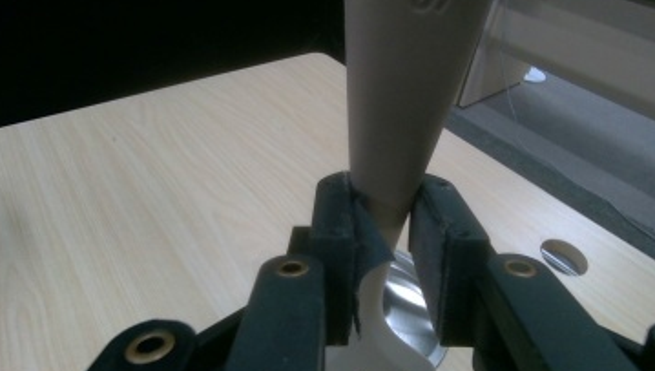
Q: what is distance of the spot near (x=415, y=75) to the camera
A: 6.2 centimetres
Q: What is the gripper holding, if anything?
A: A pale grey utensil-like object
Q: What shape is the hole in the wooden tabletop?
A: The hole in the tabletop is round.
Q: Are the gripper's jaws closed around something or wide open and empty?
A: Closed around something
